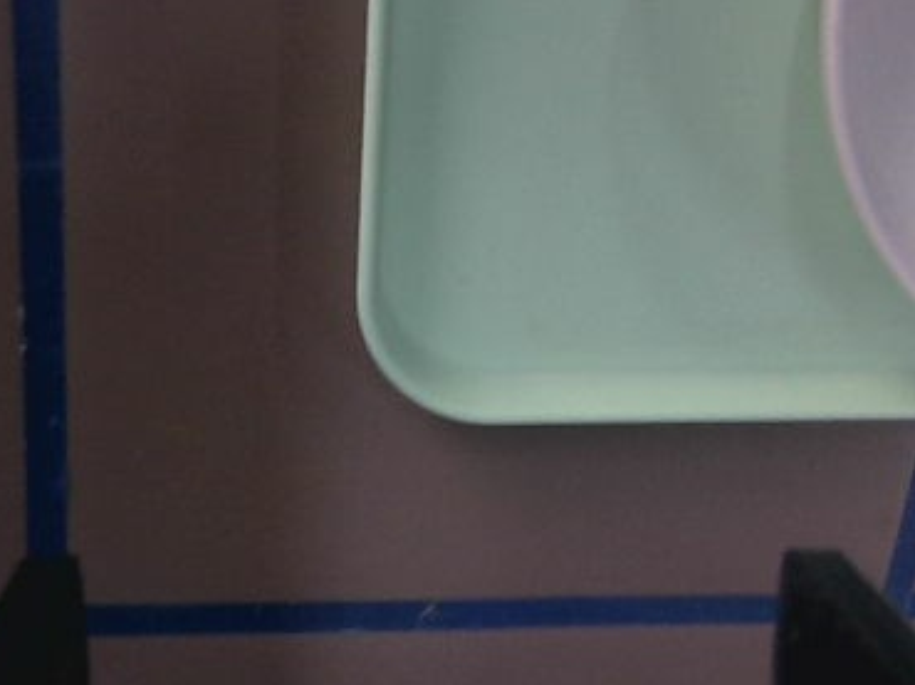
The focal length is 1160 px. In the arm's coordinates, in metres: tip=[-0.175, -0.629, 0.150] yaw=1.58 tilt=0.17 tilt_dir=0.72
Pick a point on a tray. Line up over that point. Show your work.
Tray: at (612, 231)
Spot straight below the gripper: (343, 294)
Gap right in the picture: about 0.066 m
Gap up in the picture: about 0.012 m
Picture right, in the arm's axes = (cos(yaw), sin(yaw)) = (cos(1.58), sin(1.58)) = (-0.009, 1.000)
Picture up, in the arm's axes = (-sin(yaw), cos(yaw)) = (-1.000, -0.009)
Move = gap right * picture right + gap up * picture up = 0.066 * (-0.009, 1.000) + 0.012 * (-1.000, -0.009) = (-0.013, 0.066) m
New position = tip + move = (-0.175, -0.629) + (-0.013, 0.066) = (-0.188, -0.563) m
Length of the move = sqrt((-0.013)^2 + 0.066^2) = 0.067 m
Already lined up (within 0.02 m)? 0.067 >= 0.02, so no
